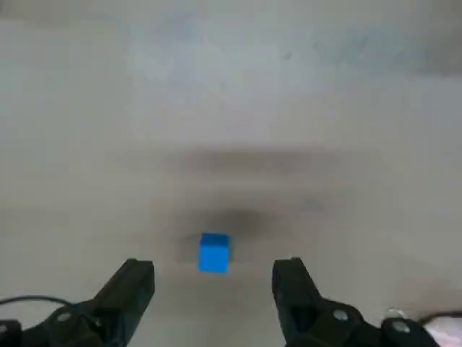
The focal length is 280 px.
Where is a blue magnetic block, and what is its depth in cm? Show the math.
Location: (214, 252)
Edge pixels: (212, 271), (215, 232)
Size in pixels = sqrt((215 - 212)**2 + (271 - 232)**2) = 39 px
Actual size ~ 5.1 cm
Distance = focal length * actual size / size in pixels = 280 * 5.1 / 39 = 36.6 cm
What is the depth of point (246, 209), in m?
0.358
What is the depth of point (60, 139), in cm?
33.9
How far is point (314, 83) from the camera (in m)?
0.322
